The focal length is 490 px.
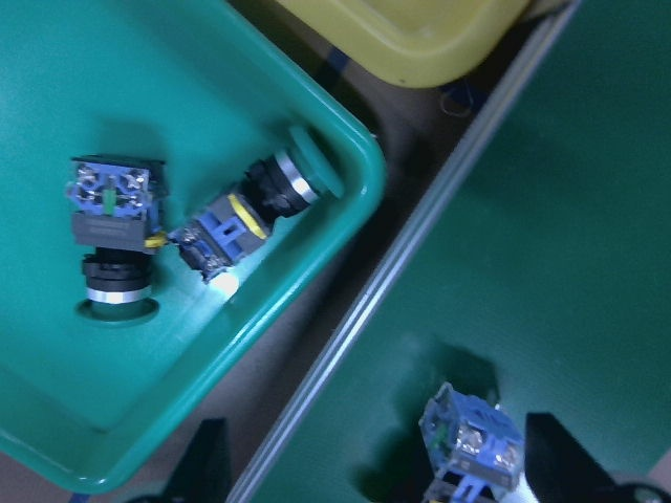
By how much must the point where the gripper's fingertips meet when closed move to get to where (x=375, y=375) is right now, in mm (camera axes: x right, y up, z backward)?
(4, 7, -38)

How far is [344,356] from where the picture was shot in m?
0.195

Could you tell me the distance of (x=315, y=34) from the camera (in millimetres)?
224

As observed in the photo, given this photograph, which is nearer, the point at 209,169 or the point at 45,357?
the point at 209,169

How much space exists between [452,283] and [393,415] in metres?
0.062

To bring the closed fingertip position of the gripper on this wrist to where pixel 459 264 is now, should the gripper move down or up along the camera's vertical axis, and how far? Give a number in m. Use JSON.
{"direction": "up", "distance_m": 0.053}

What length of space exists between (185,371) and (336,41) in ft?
0.583

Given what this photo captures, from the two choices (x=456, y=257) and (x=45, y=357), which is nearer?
(x=456, y=257)

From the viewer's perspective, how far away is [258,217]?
0.691 feet

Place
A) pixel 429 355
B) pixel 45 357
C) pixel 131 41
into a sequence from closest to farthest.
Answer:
pixel 429 355, pixel 131 41, pixel 45 357

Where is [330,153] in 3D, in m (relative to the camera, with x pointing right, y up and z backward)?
(-0.003, 0.046, -0.228)

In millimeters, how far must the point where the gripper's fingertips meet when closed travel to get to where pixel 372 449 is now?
55

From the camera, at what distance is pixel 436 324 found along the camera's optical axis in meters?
0.192

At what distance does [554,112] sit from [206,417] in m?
0.239

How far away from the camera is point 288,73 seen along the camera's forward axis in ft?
0.658

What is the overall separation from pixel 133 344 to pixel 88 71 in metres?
0.140

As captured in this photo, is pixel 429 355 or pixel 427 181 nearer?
pixel 429 355

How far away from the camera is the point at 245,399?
0.917ft

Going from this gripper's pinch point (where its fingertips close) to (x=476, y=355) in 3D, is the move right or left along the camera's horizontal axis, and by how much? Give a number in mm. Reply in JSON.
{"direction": "right", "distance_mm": 44}

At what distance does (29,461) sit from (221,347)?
0.419 feet

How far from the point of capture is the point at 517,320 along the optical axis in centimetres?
19.2

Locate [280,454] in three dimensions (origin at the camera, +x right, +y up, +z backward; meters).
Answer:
(-0.024, -0.086, -0.208)

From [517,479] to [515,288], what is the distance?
3.10 inches

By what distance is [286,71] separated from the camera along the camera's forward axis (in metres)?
0.200

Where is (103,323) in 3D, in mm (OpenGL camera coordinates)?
(-108, -33, -224)

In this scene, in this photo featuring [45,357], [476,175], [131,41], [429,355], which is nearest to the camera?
[476,175]

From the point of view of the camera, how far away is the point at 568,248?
18.3 centimetres
